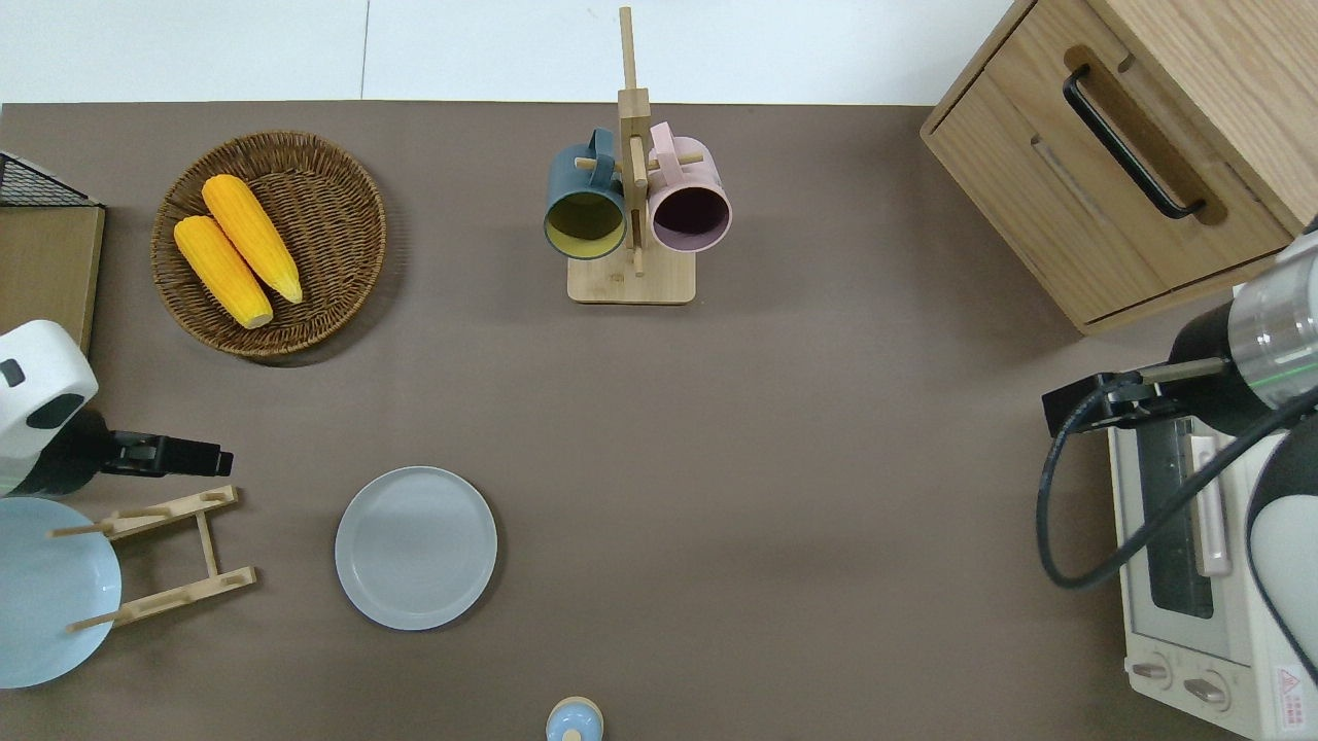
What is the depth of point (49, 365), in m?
0.467
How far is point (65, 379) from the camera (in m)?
0.466
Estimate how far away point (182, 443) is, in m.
0.566
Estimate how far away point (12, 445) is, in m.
0.459
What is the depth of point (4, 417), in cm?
45.1
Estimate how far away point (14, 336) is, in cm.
47.5
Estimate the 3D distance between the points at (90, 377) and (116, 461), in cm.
10.0
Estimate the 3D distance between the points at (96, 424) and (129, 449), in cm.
3.1
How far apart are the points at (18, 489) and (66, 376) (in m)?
0.099
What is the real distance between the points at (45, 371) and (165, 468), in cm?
11.5
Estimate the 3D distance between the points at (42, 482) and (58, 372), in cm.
9.5
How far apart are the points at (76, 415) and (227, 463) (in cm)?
13.1
